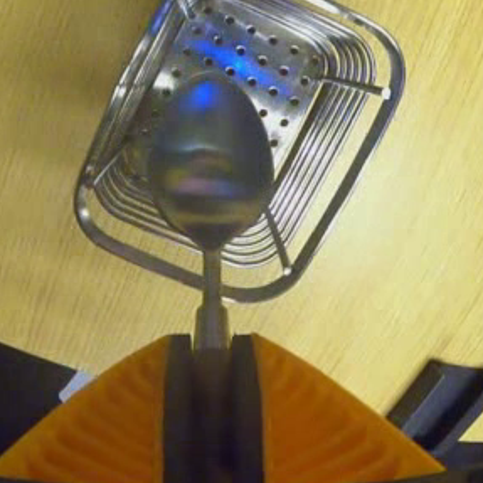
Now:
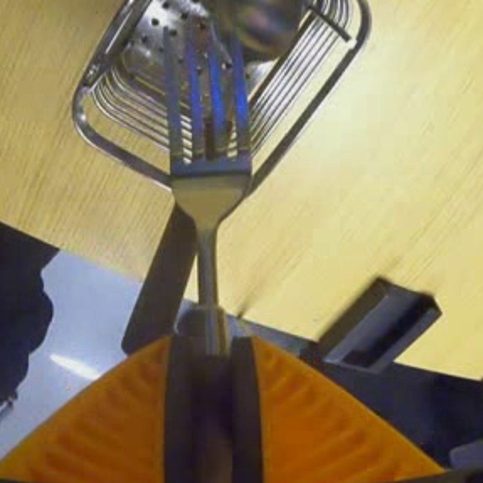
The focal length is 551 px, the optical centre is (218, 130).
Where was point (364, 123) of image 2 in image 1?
[397, 197]
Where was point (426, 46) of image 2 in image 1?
[449, 106]
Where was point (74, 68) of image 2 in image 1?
[71, 172]
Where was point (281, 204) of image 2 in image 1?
[320, 297]
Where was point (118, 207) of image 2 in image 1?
[138, 320]
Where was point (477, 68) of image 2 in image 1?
out of view
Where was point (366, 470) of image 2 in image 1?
on the gripper
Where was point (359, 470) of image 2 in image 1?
on the gripper
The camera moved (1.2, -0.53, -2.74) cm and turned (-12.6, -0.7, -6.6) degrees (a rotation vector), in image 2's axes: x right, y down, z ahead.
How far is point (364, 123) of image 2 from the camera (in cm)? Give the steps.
In image 1: (397, 197)
Lens distortion: too large to triangulate
Estimated depth ≈ 30.0 cm
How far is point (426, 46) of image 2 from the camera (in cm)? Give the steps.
In image 1: (449, 106)
Lens distortion: too large to triangulate
Estimated depth ≈ 28.0 cm
